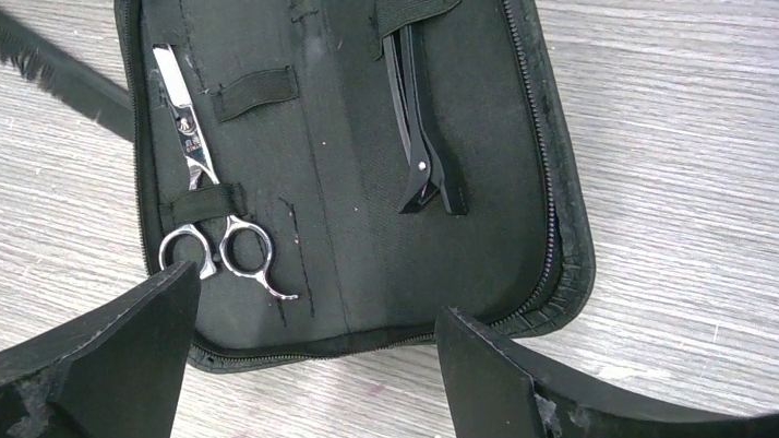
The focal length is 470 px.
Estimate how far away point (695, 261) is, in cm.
19.5
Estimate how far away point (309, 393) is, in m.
0.227
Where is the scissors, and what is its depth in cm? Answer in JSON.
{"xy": [196, 155], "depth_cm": 22.5}
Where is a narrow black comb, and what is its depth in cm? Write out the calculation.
Position in the image: (46, 64)
Endpoints: (43, 89), (67, 53)
Size in the image = √((67 - 43)² + (89 - 53)²) = 43 px
Real size ≈ 2.4 cm
Distance from the camera = focal length · real size / size in the image = 470 · 2.4 / 43 = 26.2 cm
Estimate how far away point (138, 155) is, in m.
0.226
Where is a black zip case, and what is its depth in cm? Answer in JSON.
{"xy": [284, 60], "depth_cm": 22.6}
